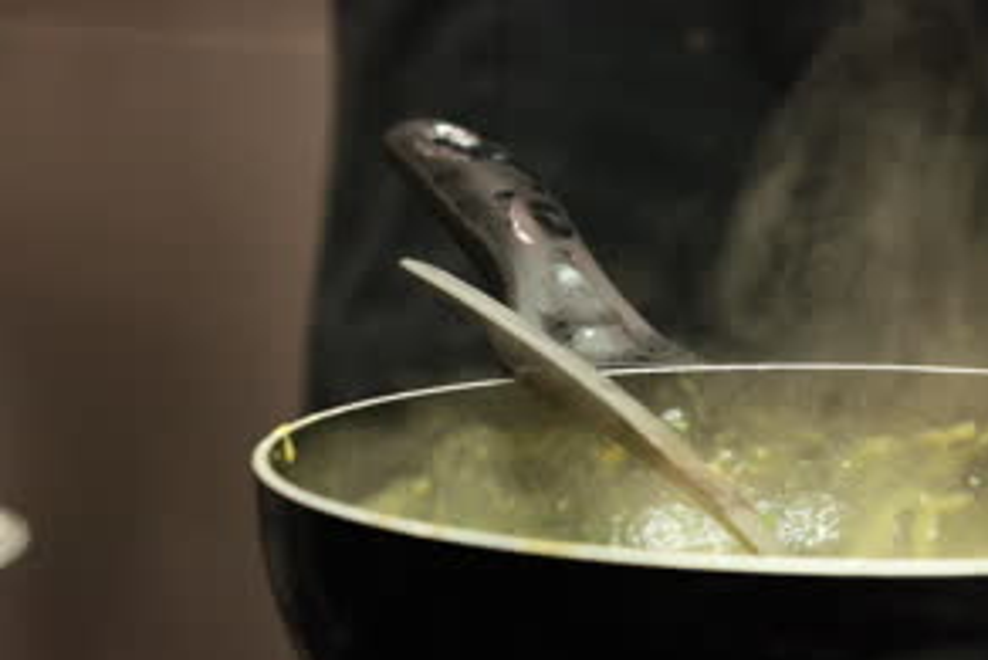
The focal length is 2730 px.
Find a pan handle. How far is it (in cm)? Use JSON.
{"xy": [526, 245], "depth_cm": 77.6}
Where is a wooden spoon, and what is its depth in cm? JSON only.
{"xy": [600, 404], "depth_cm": 70.1}
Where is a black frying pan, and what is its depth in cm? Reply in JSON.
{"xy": [823, 641], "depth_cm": 57.7}
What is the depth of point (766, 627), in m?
0.577
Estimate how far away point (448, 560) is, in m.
0.591
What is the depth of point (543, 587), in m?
0.584
